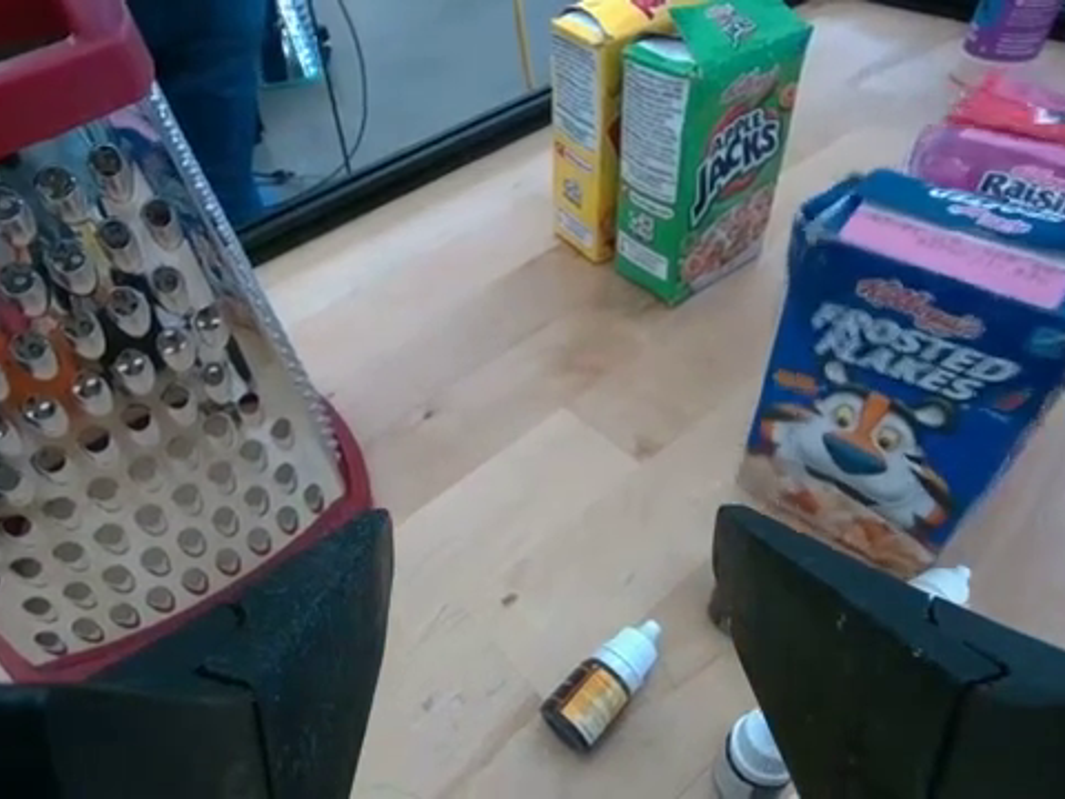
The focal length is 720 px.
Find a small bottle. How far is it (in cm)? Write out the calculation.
Location: (582, 706)
Edge pixels: (558, 736), (657, 626)
Size in the image = sqrt((657 - 558)**2 + (736 - 626)**2) = 148 px
Physical size ~ 4.8 cm
Distance = focal length * physical size / size in the image = 720 * 4.8 / 148 = 23.4 cm
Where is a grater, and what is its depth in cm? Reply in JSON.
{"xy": [36, 365], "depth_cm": 18.3}
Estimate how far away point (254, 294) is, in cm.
22.8
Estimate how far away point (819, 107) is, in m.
0.498
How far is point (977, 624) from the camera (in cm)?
6.8
